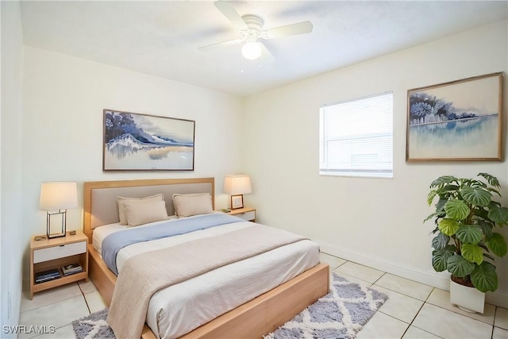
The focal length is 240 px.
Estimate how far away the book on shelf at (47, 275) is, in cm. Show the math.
Opposite edges: (34, 279), (61, 272)
Physical size: about 28.1 cm
Apparent size = sqrt((61 - 34)^2 + (279 - 272)^2) = 28 px
Depth = focal length * physical size / apparent size = 240 * 28.1 / 28 = 240.9 cm
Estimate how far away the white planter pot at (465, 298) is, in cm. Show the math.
Opposite edges: (449, 292), (484, 304)
Physical size: about 32.5 cm
Apparent size = sqrt((484 - 449)^2 + (304 - 292)^2) = 37 px
Depth = focal length * physical size / apparent size = 240 * 32.5 / 37 = 210.8 cm
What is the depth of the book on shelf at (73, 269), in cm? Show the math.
Opposite edges: (62, 271), (81, 266)
Physical size: about 22.1 cm
Apparent size = sqrt((81 - 62)^2 + (271 - 266)^2) = 20 px
Depth = focal length * physical size / apparent size = 240 * 22.1 / 20 = 265.2 cm
